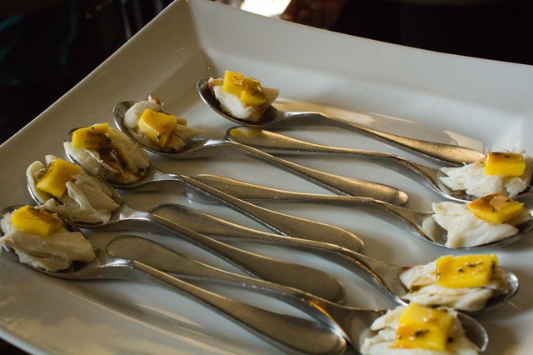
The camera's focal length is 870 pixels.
How long is the metal spoon @ (292,296) in cm? Answer in a sentence.
The estimate for the length of the metal spoon @ (292,296) is 16.2cm.
What's your best estimate of how long the silver spoon handle @ (321,249) is in cm? Answer in a sentence.
End to end, the silver spoon handle @ (321,249) spans about 11.4cm.
What is the Euclidean distance between the diced mango piece @ (465,270) and the silver spoon handle @ (321,249) in cm? Answer in a sentence.
The actual distance between the diced mango piece @ (465,270) and the silver spoon handle @ (321,249) is close to 6.3cm.
Guess the length of the diced mango piece @ (465,270). Answer in cm. Answer in a sentence.
Based on the photo, the length of the diced mango piece @ (465,270) is estimated at 2.5cm.
How far does the silver spoon handle @ (321,249) lie from the point of view of this shot in cm? Answer in a sentence.
The estimated depth of the silver spoon handle @ (321,249) from the camera is 38.0cm.
